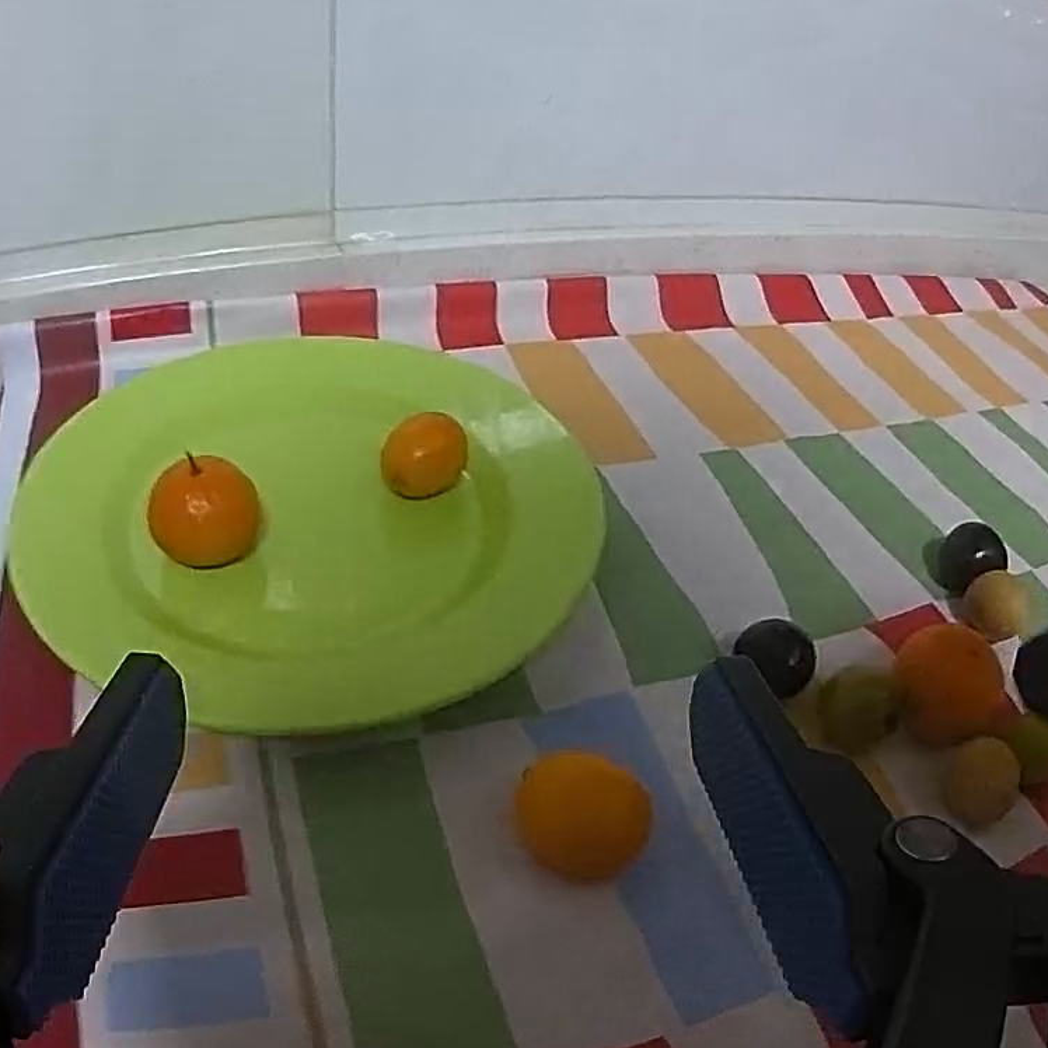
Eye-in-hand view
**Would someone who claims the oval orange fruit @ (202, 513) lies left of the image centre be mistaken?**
No.

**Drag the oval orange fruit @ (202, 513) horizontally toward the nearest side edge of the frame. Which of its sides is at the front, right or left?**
Left.

